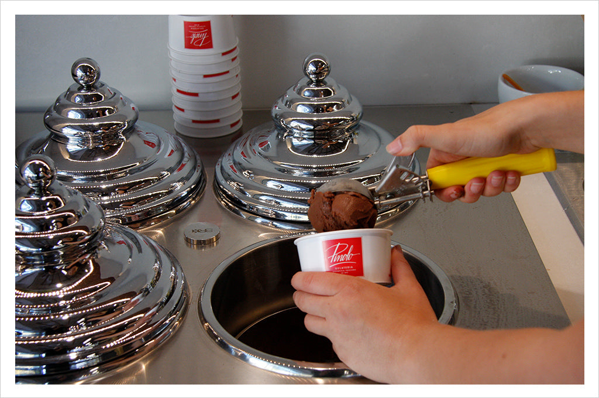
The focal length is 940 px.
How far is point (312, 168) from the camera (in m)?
0.943
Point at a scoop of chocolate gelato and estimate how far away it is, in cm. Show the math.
Location: (341, 210)
Endpoints: (308, 209), (376, 212)
Size in the image = sqrt((376 - 308)**2 + (212 - 209)**2) = 68 px
Physical size ~ 5.9 cm
Distance = focal length * physical size / size in the image = 940 * 5.9 / 68 = 81.6 cm
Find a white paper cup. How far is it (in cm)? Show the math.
Location: (348, 253)
Endpoints: (298, 250), (391, 256)
Size in the image = sqrt((391 - 298)**2 + (256 - 250)**2) = 93 px
Physical size ~ 7.7 cm
Distance = focal length * physical size / size in the image = 940 * 7.7 / 93 = 77.8 cm
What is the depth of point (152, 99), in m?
1.184
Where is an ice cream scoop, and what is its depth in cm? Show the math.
Location: (432, 180)
Endpoints: (308, 202), (554, 155)
Size in the image = sqrt((554 - 308)**2 + (202 - 155)**2) = 250 px
Physical size ~ 22.9 cm
Distance = focal length * physical size / size in the image = 940 * 22.9 / 250 = 86.1 cm
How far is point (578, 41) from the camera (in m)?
1.154
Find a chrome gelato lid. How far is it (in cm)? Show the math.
Location: (85, 284)
Endpoints: (29, 158), (121, 366)
Size in the image = sqrt((121 - 29)**2 + (366 - 158)**2) = 227 px
Physical size ~ 18.5 cm
Distance = focal length * physical size / size in the image = 940 * 18.5 / 227 = 76.6 cm
